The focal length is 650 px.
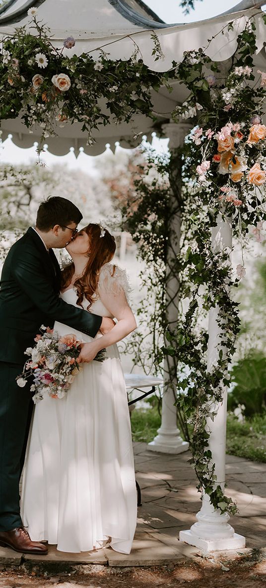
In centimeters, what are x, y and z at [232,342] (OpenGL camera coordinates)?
(56, -27, -369)

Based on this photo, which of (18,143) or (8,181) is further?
(8,181)

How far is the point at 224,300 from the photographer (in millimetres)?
3613

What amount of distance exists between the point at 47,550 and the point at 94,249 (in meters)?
1.68

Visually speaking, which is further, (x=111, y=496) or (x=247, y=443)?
(x=247, y=443)

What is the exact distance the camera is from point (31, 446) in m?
3.61

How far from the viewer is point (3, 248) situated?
661cm

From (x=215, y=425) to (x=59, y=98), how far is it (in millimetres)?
2021

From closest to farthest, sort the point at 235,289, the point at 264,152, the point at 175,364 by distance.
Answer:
the point at 264,152
the point at 175,364
the point at 235,289

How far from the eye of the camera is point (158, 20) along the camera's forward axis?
4.64 metres

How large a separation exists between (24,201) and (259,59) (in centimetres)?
884

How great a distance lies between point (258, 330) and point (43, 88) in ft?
25.8

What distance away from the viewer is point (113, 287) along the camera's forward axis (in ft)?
12.0

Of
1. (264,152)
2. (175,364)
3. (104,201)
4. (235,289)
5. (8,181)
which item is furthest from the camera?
(104,201)

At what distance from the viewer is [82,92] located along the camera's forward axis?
358 cm

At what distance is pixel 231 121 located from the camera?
11.4 feet

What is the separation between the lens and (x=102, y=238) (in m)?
3.74

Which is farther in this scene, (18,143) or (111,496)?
(18,143)

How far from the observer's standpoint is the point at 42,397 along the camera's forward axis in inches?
138

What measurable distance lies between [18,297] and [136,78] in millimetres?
1368

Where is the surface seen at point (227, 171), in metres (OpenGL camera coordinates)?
(0.51, 0.66, -3.49)

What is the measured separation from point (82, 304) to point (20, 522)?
1.25 meters

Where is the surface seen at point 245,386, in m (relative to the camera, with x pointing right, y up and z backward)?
(1.44, -1.18, -8.32)
